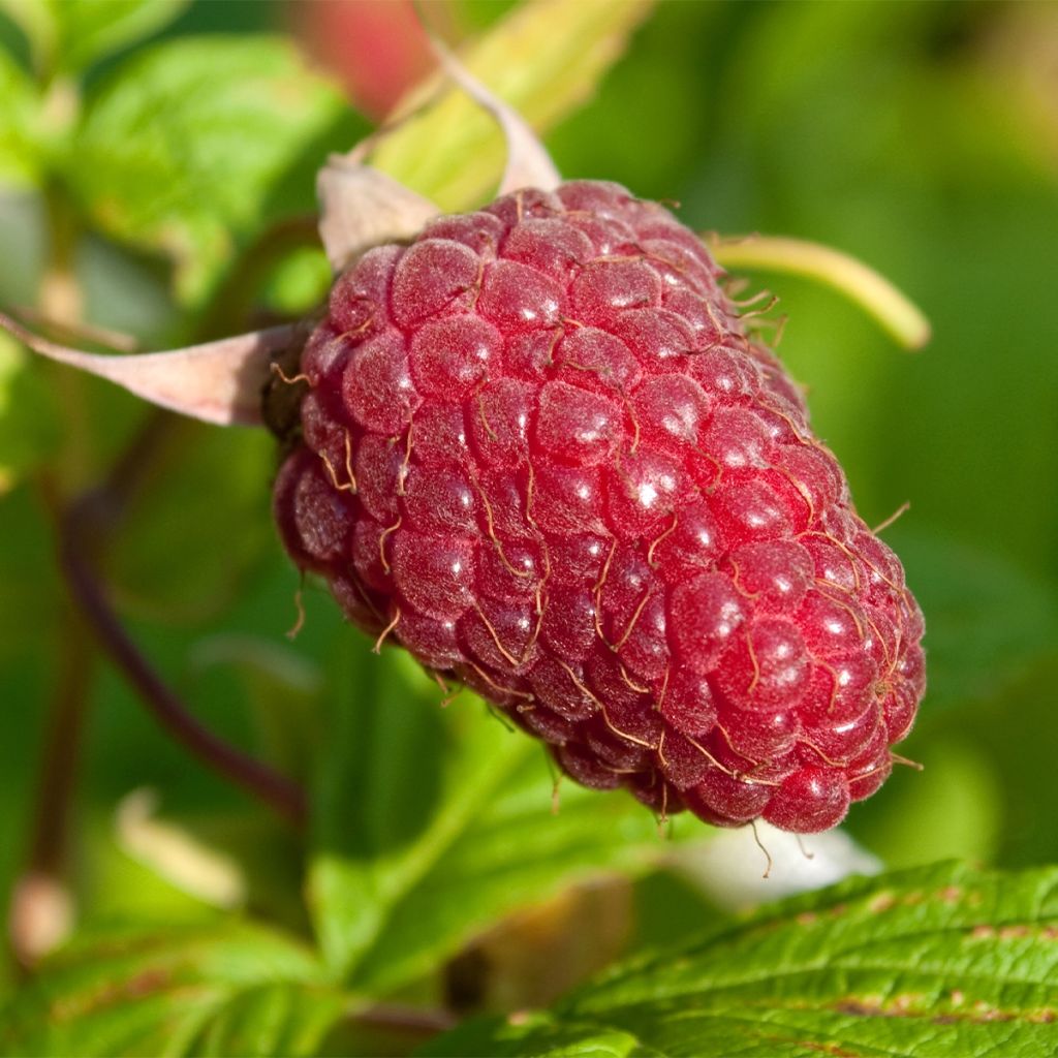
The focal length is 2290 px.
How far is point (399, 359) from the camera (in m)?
0.089
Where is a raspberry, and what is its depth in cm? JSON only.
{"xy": [603, 509], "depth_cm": 8.6}
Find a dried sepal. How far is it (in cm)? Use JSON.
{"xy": [512, 128], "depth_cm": 9.8}
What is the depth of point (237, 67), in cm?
12.2
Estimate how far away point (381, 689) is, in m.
0.114
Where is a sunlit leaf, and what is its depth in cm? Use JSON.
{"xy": [446, 828], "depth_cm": 11.4}
